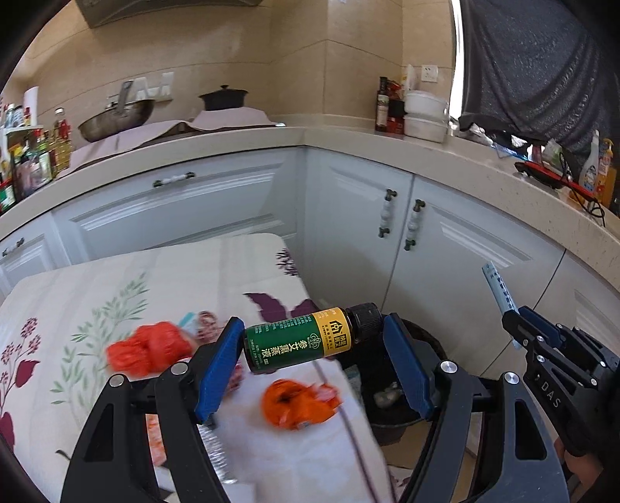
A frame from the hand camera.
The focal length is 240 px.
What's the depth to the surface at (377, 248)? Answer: 60.5 cm
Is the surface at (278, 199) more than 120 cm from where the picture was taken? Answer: no
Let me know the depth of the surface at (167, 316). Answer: 24.9 cm
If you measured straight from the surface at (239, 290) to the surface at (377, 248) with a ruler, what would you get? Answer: 41.0 cm
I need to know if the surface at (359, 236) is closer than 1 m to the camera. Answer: yes
